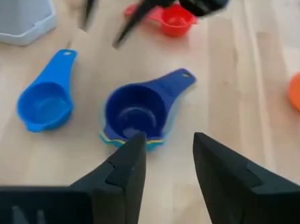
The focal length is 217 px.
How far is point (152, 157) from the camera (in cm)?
29.5
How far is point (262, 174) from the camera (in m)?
0.062
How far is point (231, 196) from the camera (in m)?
0.063
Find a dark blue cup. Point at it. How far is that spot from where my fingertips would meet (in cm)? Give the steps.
Where the fingertips would meet: at (170, 140), depth ≈ 10.9 cm
Dark blue cup: at (133, 114), depth ≈ 30.1 cm
Forward = object depth − fingertip depth = 30.1 − 10.9 = 19.2 cm
Right of the fingertips ≈ -3.2 cm
Down from the fingertips ≈ -0.4 cm
Straight-line distance = √(forward² + right² + down²) = √(19.2² + (-3.2)² + (-0.4)²) = 19.5 cm
